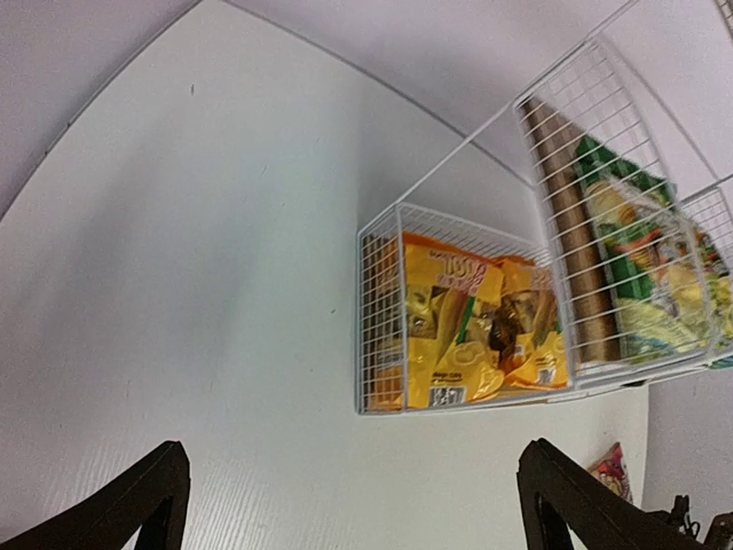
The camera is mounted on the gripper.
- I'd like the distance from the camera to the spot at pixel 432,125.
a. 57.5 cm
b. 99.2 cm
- a
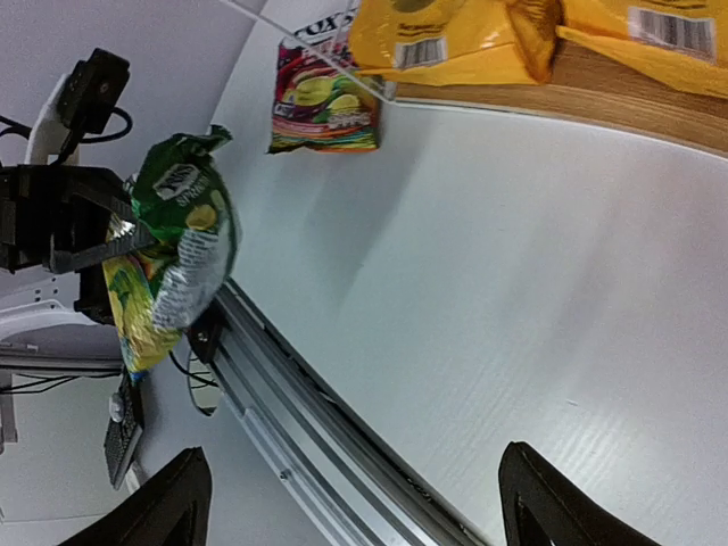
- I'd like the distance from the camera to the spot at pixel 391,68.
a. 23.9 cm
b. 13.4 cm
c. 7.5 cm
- a
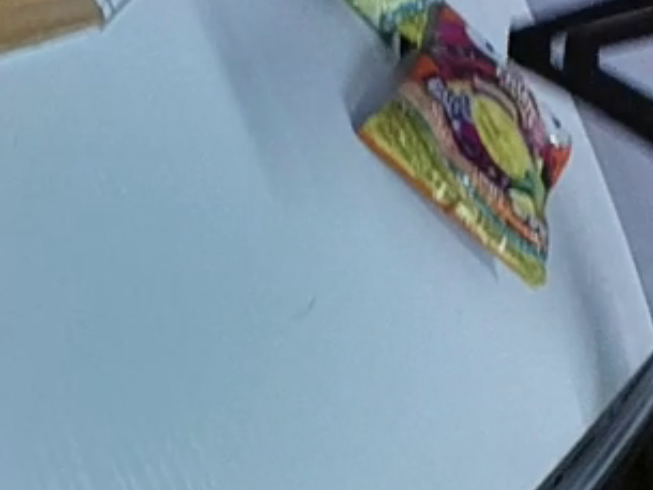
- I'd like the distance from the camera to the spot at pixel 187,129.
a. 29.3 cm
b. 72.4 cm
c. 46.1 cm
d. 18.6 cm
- a
